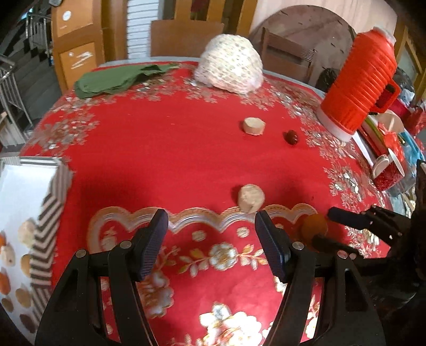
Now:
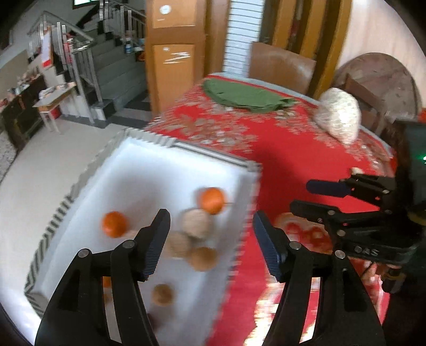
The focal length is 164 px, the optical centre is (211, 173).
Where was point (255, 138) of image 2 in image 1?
[95, 124]
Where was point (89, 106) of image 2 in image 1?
[21, 132]
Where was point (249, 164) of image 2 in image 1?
[57, 161]
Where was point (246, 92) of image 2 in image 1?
[108, 75]
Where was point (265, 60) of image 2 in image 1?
[167, 35]
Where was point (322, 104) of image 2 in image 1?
[203, 57]
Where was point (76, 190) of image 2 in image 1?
out of view
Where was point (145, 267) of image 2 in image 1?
on the gripper
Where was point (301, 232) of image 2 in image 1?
[124, 233]
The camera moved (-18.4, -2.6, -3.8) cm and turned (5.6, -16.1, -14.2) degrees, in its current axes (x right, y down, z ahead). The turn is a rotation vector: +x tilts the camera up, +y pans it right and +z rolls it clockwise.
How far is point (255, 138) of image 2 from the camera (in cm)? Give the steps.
Same point in image 1: (95, 124)
Lens distortion: too large to triangulate
Depth by eye ≈ 30.3 cm
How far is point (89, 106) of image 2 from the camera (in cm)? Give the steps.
Same point in image 1: (21, 132)
Lens distortion: too large to triangulate
Depth by eye ≈ 139.7 cm
